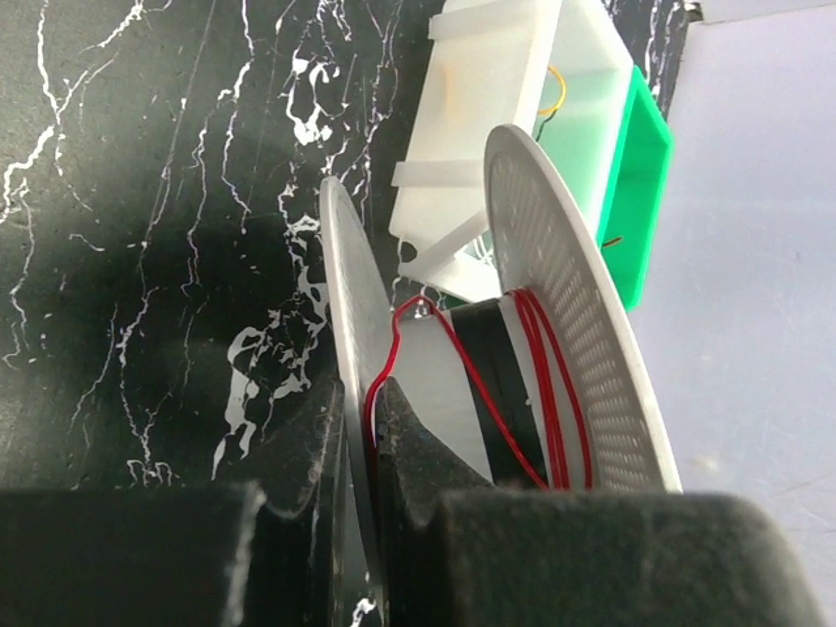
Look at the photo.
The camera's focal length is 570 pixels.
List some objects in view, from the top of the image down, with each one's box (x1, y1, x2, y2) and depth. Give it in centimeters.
1. white plastic bin: [389, 0, 634, 300], 29.4 cm
2. green plastic bin: [597, 67, 673, 310], 45.7 cm

